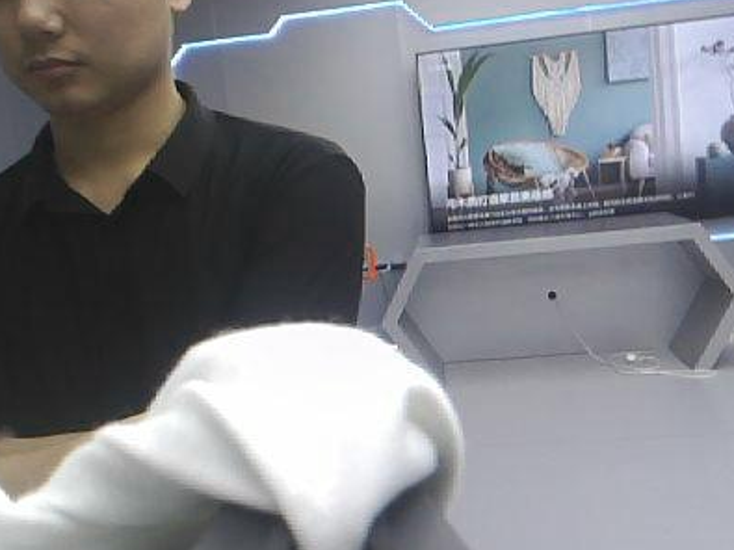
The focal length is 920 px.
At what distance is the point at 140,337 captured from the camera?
856mm

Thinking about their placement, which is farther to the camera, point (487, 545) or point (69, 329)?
point (487, 545)

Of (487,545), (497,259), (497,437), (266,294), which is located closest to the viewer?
(266,294)

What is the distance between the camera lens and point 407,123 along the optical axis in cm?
563.4

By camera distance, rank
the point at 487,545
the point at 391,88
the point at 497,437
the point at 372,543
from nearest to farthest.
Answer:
the point at 372,543
the point at 487,545
the point at 497,437
the point at 391,88

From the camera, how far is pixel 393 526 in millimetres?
94

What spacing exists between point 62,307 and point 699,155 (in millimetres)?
4841

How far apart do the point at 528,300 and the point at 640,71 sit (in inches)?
61.22

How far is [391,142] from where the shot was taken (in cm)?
564.4

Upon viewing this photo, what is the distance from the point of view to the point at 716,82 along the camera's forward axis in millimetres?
5208

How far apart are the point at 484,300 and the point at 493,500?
162.9cm

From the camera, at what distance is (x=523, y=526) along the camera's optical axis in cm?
304.8

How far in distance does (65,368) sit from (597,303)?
4085 millimetres

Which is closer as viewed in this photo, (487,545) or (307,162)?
(307,162)

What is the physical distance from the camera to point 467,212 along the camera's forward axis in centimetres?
536.0

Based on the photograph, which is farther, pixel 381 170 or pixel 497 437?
pixel 381 170

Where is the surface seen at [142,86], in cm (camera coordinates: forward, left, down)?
(86.2, 21.4, -18.0)

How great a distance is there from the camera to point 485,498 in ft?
10.845

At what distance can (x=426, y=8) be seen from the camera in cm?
569.2

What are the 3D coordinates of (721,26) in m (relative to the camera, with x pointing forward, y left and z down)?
(5.233, -1.964, -1.380)

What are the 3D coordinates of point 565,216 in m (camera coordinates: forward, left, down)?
(5.259, -1.119, -0.332)

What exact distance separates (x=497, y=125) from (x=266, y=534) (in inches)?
213.80
